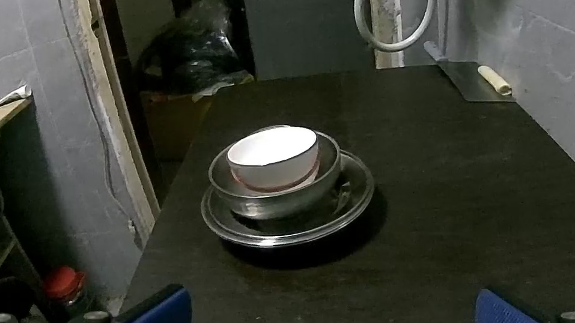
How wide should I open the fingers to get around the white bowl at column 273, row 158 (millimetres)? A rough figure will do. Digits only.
82
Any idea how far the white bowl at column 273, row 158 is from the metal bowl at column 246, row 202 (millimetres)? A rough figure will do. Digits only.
45
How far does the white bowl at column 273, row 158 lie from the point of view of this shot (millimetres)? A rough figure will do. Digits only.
393
